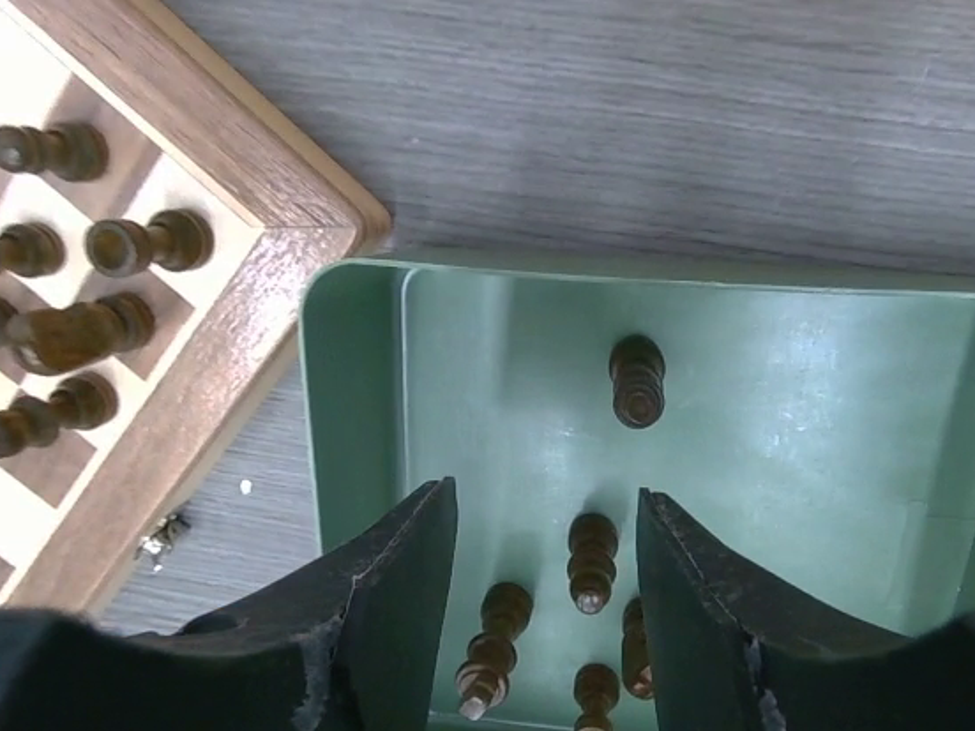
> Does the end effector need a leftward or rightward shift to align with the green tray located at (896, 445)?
Right
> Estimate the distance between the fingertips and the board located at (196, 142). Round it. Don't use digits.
Fourteen centimetres
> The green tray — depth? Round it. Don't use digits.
Twenty-one centimetres
